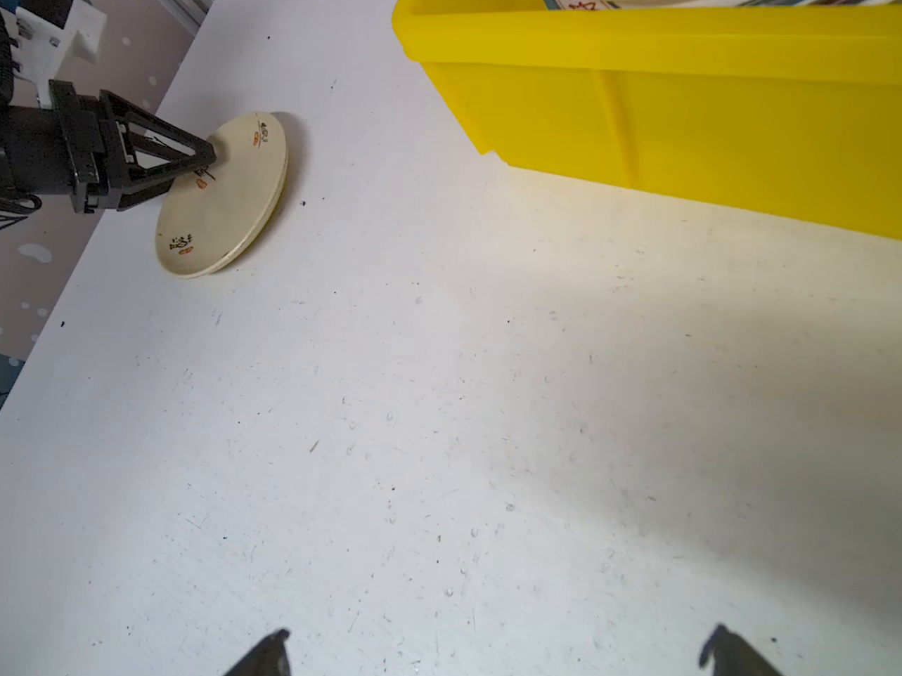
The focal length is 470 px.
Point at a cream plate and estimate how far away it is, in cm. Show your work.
Location: (220, 205)
Endpoints: (167, 270), (281, 125)
Apparent size = sqrt((281 - 167)**2 + (270 - 125)**2) = 184 px
True size ~ 15.2 cm
Distance = focal length * true size / apparent size = 470 * 15.2 / 184 = 38.8 cm
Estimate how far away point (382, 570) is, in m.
0.249
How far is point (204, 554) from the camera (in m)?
0.304
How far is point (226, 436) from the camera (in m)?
0.329
